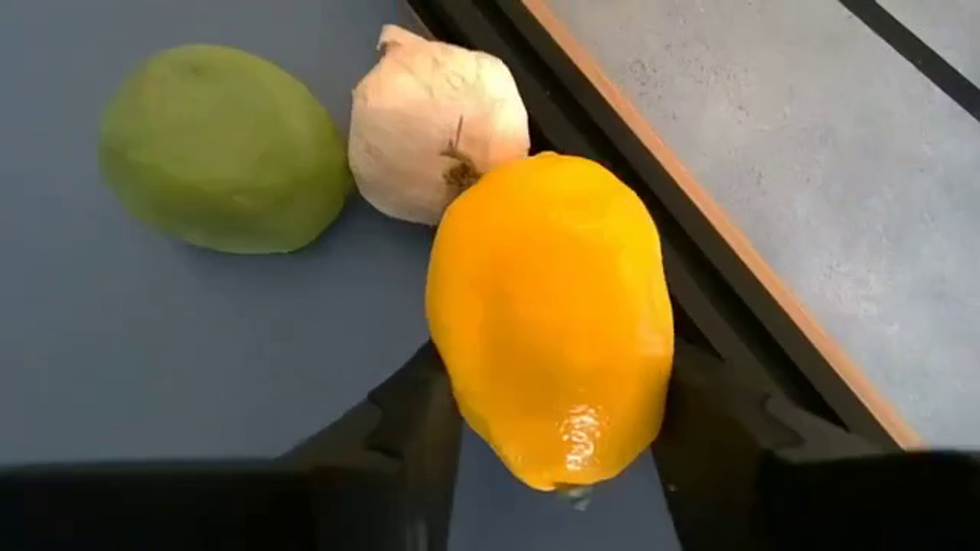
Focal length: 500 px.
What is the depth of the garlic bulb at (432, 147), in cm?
11.3
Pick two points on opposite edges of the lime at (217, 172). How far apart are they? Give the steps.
Physical size ≈ 4.5 cm
Opposite edges: (184, 239), (272, 63)
Size in the image = sqrt((272 - 184)^2 + (239 - 63)^2) = 197 px
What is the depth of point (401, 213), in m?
0.12
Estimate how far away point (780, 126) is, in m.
1.12
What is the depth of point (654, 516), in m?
0.12
